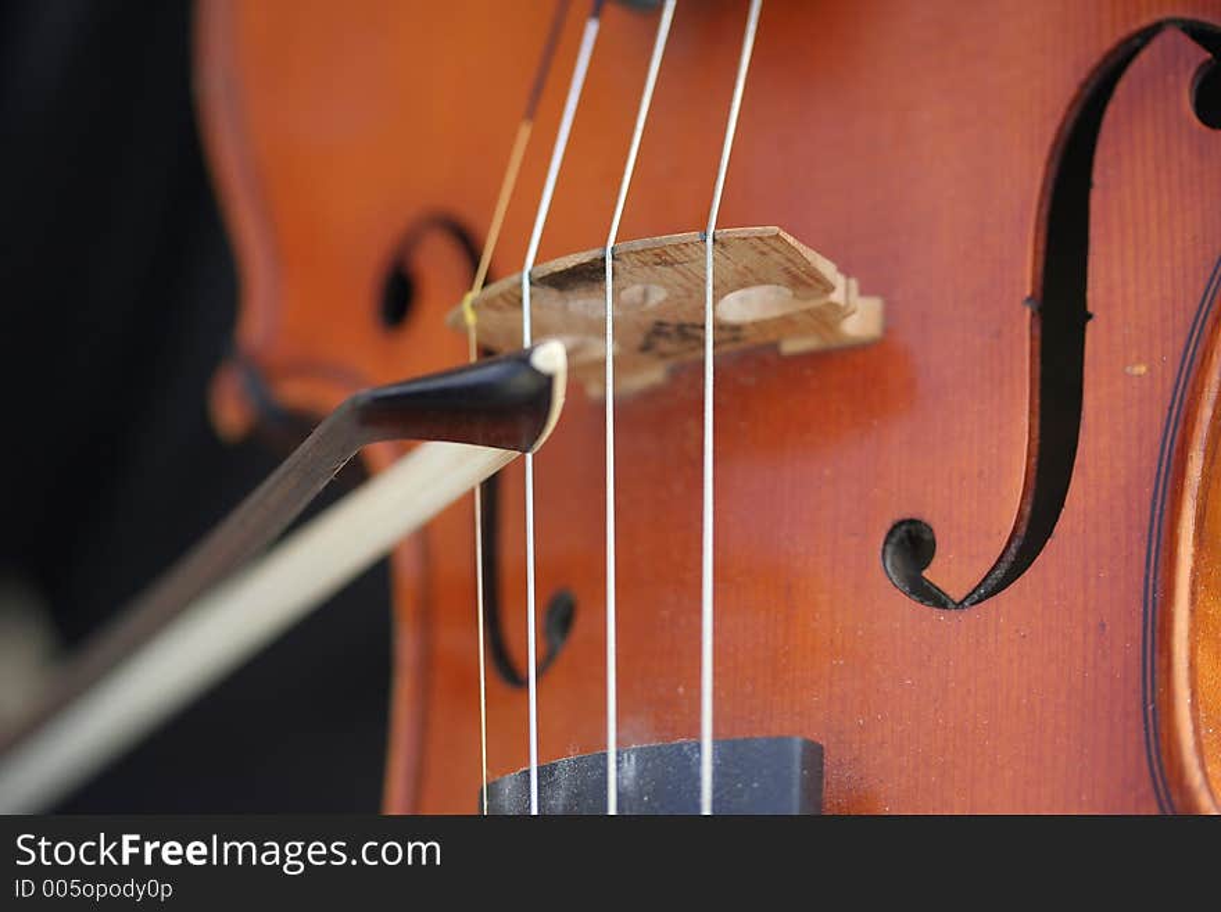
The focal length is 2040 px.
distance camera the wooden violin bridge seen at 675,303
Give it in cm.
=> roughly 19.5 cm
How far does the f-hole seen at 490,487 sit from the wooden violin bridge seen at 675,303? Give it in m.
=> roughly 0.044 m
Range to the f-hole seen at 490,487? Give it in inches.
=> roughly 9.0 in
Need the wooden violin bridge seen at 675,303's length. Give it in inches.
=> roughly 1.6 in
